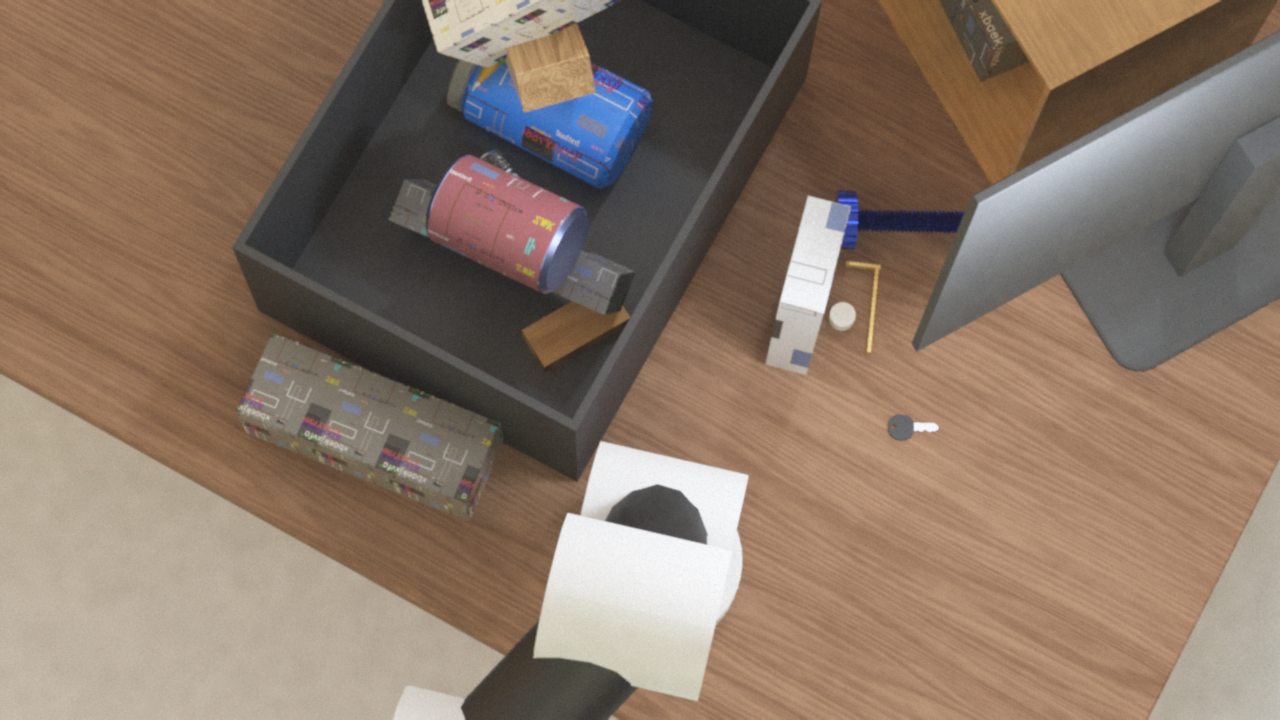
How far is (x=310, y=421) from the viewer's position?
2.151 m

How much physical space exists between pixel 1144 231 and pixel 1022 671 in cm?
38.4

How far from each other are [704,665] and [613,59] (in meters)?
0.693

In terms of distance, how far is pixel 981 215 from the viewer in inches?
70.68

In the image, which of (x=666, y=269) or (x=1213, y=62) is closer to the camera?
(x=666, y=269)

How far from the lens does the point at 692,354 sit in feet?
7.364

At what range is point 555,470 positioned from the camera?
221.6cm

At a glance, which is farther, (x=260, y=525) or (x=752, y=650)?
(x=260, y=525)

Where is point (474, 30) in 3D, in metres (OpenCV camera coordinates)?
(-0.127, -0.254, 2.101)

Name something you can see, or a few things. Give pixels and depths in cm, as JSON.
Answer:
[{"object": "box", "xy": [370, 426], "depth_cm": 215.0}, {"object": "bolt", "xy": [893, 220], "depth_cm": 224.5}]

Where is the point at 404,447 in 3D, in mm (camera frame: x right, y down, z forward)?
(-185, 69, 2146)

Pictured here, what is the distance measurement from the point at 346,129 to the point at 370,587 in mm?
777

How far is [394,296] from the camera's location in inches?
88.60

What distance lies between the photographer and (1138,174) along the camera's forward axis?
1.939 m

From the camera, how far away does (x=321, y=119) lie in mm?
2115

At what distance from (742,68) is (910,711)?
559 mm

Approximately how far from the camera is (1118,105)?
2190mm

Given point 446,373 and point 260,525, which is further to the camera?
point 260,525
